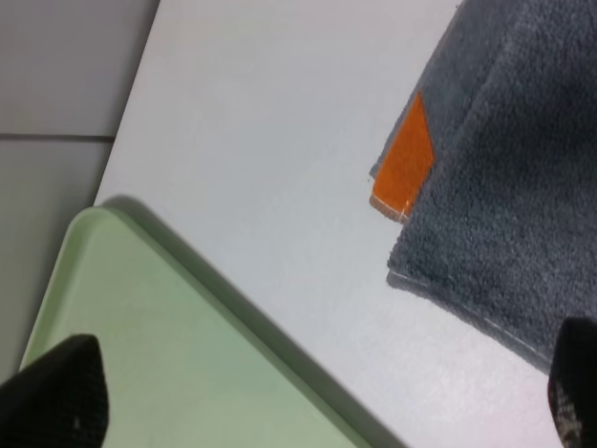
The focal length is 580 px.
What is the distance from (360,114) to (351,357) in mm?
114

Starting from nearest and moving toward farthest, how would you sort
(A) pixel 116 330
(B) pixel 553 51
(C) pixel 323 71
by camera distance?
(B) pixel 553 51
(C) pixel 323 71
(A) pixel 116 330

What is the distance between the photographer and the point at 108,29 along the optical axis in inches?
12.04

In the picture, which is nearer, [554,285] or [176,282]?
[554,285]

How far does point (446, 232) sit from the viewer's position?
224 mm

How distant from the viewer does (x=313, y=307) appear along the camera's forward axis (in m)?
0.285

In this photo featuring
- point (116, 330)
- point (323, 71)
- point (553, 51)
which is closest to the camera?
point (553, 51)

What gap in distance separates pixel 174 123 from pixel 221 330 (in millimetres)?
116

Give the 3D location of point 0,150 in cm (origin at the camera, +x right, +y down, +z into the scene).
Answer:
(-15.2, -3.8, 30.0)

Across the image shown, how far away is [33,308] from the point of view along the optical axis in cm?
39.4

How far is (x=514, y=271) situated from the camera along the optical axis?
0.710 ft

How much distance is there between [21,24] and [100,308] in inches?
6.88

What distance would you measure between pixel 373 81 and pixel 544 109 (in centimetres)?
7.5

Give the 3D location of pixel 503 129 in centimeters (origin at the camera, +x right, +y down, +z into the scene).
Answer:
(7.4, -3.4, 21.1)

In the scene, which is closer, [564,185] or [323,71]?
[564,185]

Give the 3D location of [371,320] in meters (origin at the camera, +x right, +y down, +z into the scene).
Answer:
(0.033, 0.044, 0.268)

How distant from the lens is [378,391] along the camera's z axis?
0.886ft

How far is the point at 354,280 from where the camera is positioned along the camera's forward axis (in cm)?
27.0

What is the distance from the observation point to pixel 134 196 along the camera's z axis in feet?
1.135

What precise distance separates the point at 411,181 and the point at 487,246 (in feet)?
0.133

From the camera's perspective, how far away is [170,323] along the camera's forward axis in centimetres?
33.6

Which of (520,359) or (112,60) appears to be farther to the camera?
(112,60)

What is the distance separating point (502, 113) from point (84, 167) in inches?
9.63
